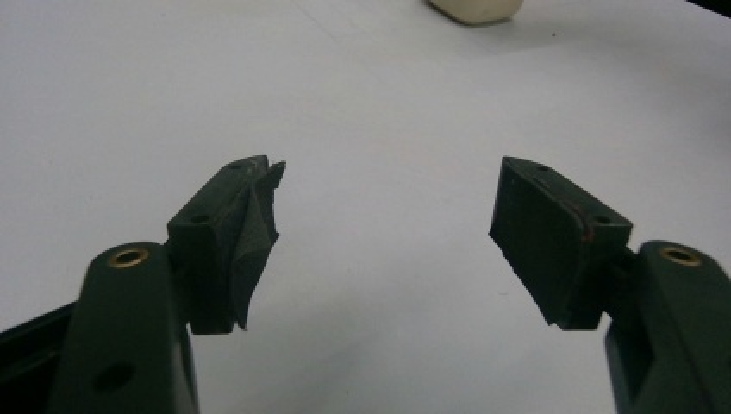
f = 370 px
Give me the depth of point 349,140. I need it in cm. Reply in plain English.
Point 349,140 is at a depth of 20.9 centimetres.
Point 90,33 or point 285,294: which one is farther away from the camera? Reply in plain English.
Checking point 90,33 against point 285,294, the farther from the camera turns out to be point 90,33.
Let me know the depth of point 688,352. I need it in cm. Reply in plain English.
The estimated depth of point 688,352 from the camera is 5.1 centimetres.
ok so point 483,199 and point 418,314, which one is further away from the camera in this shot
Reply in plain English.
Measured from the camera, the farther of point 483,199 and point 418,314 is point 483,199.
What is the distance between the camera and point 437,368, in cm? Reply in plain English.
Point 437,368 lies at roughly 13.2 centimetres from the camera.
